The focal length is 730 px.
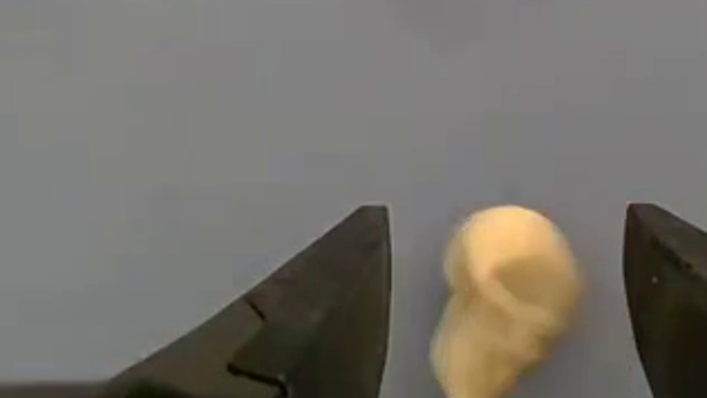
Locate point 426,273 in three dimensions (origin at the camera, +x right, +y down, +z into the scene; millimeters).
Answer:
(14, 14, 136)

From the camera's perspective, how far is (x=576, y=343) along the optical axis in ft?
0.431

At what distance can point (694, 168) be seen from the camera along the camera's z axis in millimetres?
134

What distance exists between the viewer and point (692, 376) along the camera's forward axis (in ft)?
0.280

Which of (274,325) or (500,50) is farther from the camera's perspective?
(500,50)

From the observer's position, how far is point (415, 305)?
0.135 m

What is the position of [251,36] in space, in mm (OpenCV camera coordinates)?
(-20, -33, 146)

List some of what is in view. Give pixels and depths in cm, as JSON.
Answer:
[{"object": "cream-white skull trinket", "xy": [502, 305], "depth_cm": 11.7}]

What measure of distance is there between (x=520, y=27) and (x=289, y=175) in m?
0.055

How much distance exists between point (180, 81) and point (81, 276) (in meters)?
0.040

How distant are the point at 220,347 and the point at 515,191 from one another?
0.273 ft

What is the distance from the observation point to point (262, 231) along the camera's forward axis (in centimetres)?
13.9

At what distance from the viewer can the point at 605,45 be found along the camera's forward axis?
5.52 inches

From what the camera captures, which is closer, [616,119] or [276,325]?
[276,325]

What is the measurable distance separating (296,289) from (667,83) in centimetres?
9.7

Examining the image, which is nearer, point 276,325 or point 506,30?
point 276,325

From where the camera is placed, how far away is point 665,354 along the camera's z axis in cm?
9.6

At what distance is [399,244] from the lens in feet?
0.449
